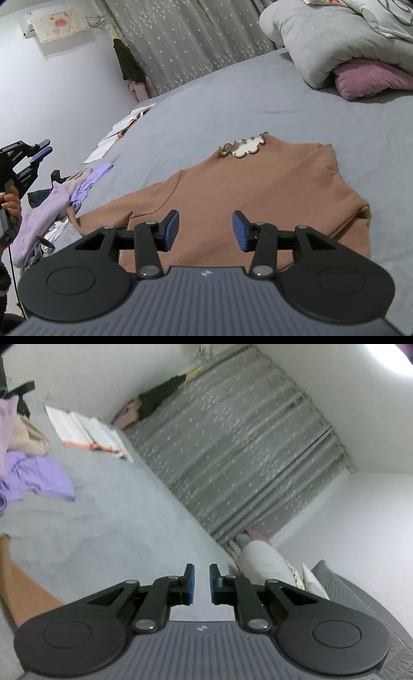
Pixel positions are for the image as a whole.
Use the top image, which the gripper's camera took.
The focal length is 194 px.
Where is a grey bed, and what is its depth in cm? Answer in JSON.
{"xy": [232, 103], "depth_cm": 60.2}
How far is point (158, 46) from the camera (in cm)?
205.3
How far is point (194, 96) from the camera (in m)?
0.93
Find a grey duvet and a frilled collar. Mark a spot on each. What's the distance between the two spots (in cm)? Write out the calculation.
Grey duvet: pixel (322, 43), depth ≈ 30.8 cm
Frilled collar: pixel (244, 147), depth ≈ 35.4 cm
Gap in the image plane ≈ 30.8 cm
Depth gap = 35.4 - 30.8 = 4.6 cm
Straight-line distance = sqrt(gap in the image plane^2 + depth gap^2) = sqrt(30.8^2 + 4.6^2) = 31.1 cm
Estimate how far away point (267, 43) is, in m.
1.75
